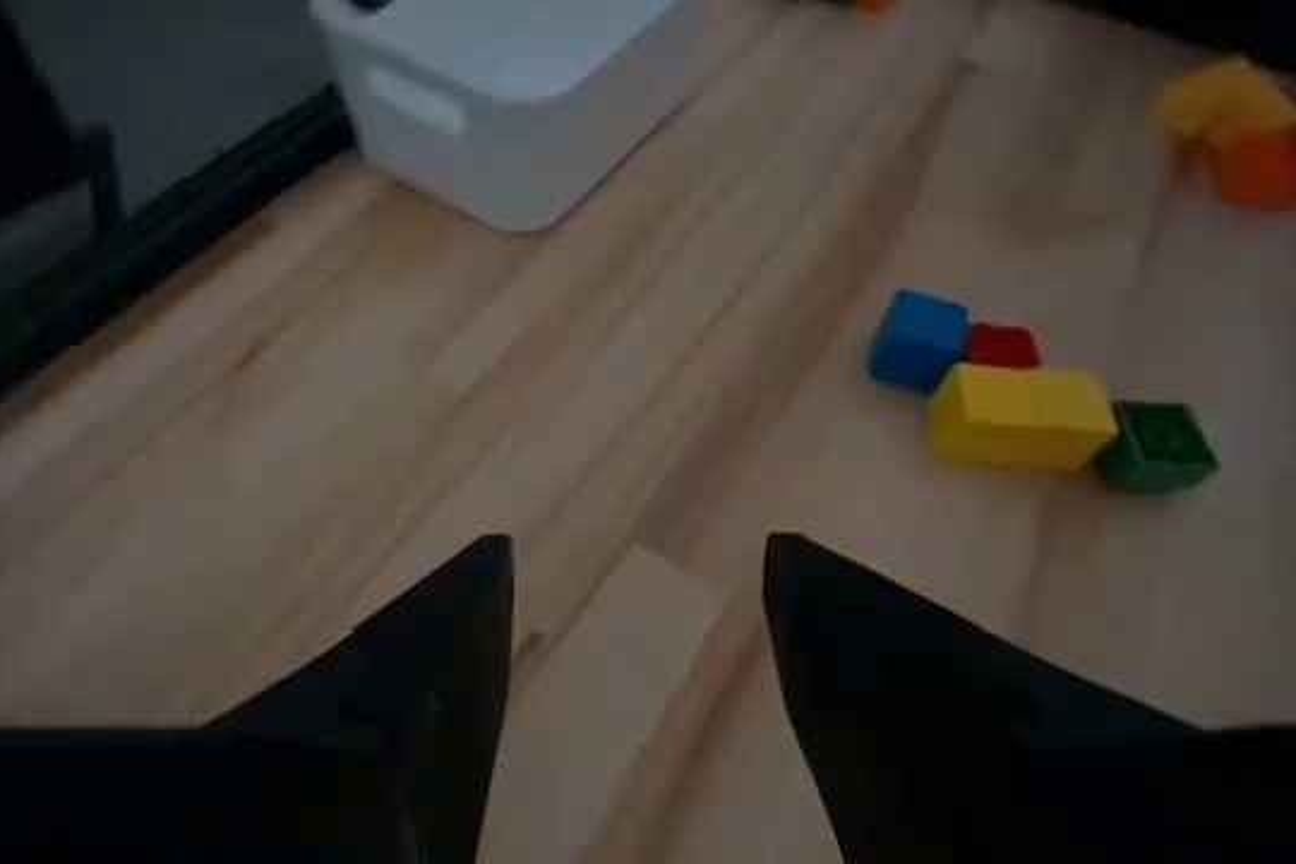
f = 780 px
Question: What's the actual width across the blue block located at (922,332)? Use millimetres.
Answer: 35 mm

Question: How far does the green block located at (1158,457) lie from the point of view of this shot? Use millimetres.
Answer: 308 mm

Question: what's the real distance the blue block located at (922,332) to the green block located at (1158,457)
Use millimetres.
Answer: 103 mm

